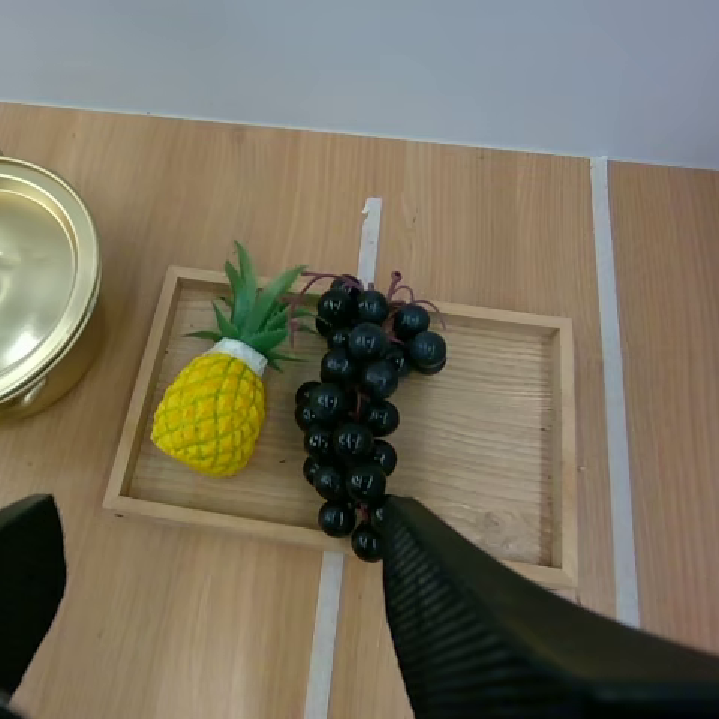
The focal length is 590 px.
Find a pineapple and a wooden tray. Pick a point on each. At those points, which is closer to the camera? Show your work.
Pineapple: at (210, 415), depth ≈ 30.1 cm
Wooden tray: at (483, 441), depth ≈ 34.9 cm
Compare the depths: 30.1 < 34.9
Answer: pineapple
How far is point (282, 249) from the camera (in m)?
0.413
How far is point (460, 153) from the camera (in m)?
0.440
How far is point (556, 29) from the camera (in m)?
0.346
